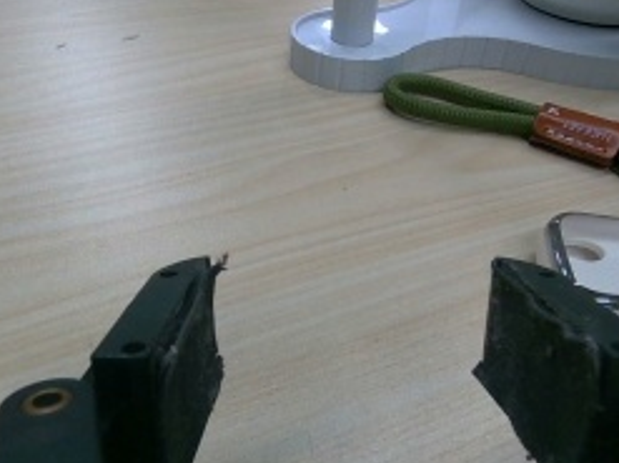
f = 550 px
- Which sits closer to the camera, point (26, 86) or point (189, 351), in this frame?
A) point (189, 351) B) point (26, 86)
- A
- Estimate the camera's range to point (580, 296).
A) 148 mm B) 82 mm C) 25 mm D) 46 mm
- B
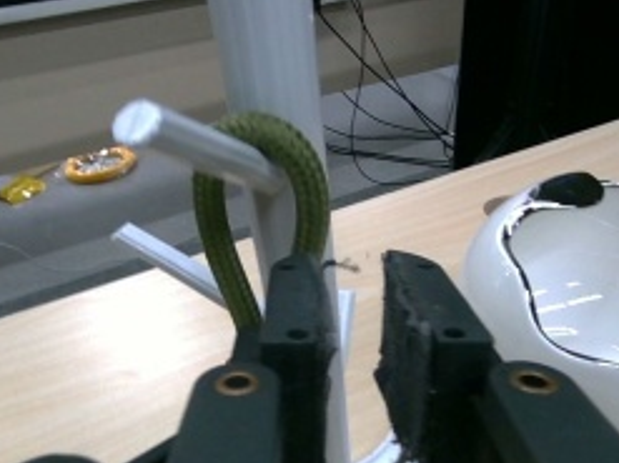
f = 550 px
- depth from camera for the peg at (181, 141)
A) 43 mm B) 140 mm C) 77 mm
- C
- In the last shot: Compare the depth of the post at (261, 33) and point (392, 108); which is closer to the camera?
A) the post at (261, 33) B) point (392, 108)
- A
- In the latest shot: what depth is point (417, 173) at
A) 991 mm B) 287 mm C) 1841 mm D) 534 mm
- C
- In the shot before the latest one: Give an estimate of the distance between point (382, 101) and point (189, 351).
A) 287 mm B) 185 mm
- B
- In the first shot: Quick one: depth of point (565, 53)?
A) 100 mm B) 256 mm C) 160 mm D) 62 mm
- B
